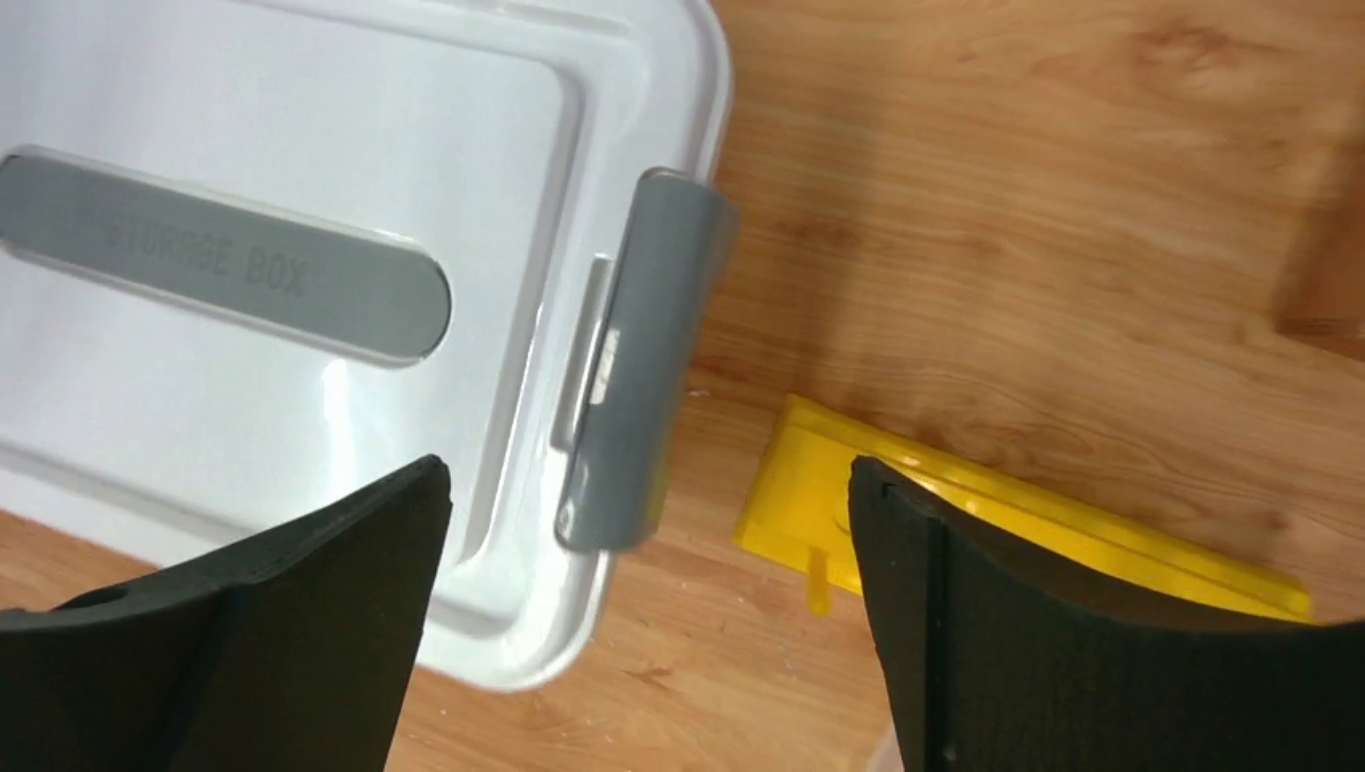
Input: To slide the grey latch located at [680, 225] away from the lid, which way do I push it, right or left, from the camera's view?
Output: right
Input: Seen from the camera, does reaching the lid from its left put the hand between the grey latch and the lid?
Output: no
